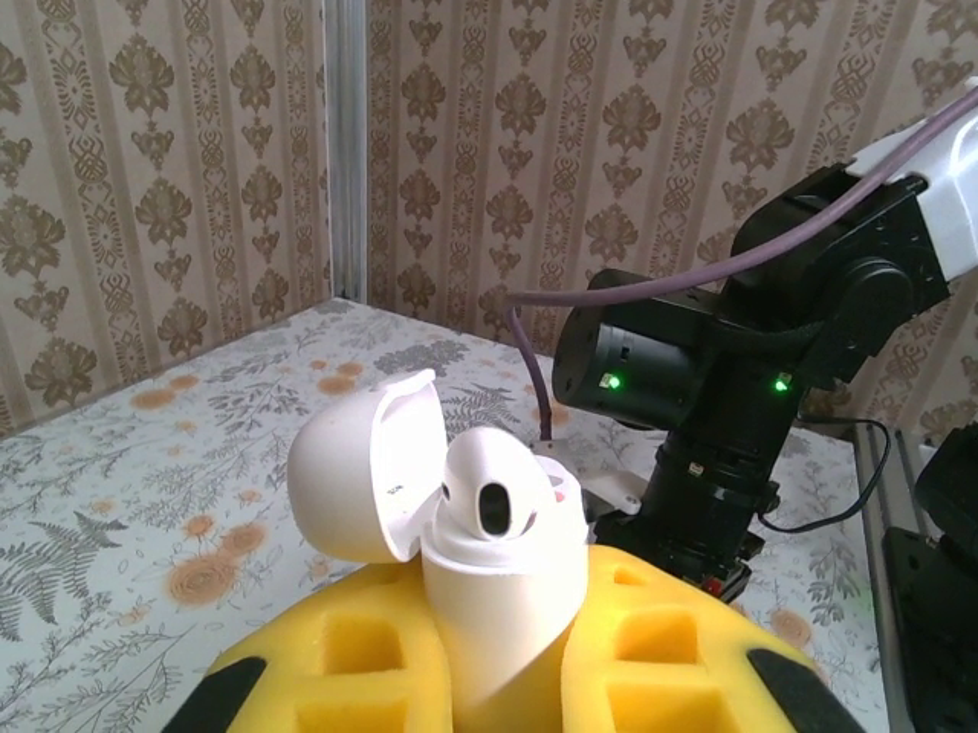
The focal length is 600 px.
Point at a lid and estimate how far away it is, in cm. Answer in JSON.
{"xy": [355, 477], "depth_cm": 6.6}
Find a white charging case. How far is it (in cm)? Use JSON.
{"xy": [512, 603], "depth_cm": 6.6}
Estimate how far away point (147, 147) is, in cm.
61.0
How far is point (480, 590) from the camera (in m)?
0.065
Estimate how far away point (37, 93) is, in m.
0.512
